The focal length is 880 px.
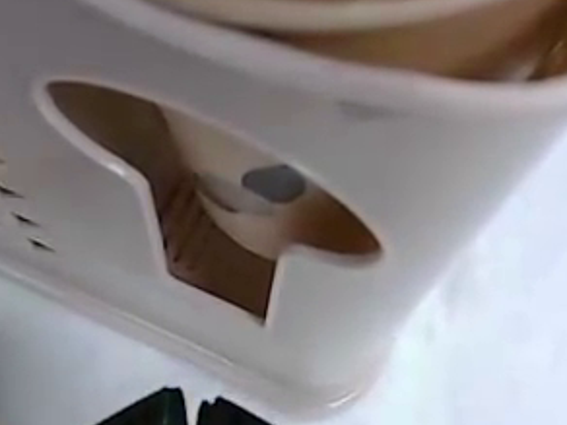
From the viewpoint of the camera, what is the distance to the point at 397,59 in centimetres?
8.3

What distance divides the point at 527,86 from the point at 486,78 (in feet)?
0.04

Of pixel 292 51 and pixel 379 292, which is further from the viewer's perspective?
pixel 379 292

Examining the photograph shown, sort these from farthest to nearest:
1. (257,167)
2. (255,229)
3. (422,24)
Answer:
1. (255,229)
2. (257,167)
3. (422,24)

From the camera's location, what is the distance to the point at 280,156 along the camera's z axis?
99 millimetres

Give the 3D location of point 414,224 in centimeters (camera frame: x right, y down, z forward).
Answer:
(1.5, 0.1, 10.5)

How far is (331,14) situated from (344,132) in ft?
0.05

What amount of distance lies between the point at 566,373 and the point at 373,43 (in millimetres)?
172

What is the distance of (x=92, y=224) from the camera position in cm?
16.2

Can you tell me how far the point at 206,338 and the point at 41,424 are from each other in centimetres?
5.1

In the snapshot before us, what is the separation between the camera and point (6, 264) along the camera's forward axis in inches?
8.83

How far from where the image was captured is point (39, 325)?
22.6 centimetres

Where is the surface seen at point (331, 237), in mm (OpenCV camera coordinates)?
(7, 4, 128)

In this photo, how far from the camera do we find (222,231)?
0.543 feet

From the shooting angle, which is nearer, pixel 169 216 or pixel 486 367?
pixel 169 216

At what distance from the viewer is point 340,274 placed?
0.418ft

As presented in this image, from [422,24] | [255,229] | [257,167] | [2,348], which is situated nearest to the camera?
[422,24]

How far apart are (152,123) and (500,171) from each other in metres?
0.06

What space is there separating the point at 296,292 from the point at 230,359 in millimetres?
77

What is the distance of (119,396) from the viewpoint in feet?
0.72

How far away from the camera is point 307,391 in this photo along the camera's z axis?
0.701ft

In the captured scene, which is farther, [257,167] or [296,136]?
[257,167]

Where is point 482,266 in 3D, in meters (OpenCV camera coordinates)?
(0.053, 0.015, 0.240)
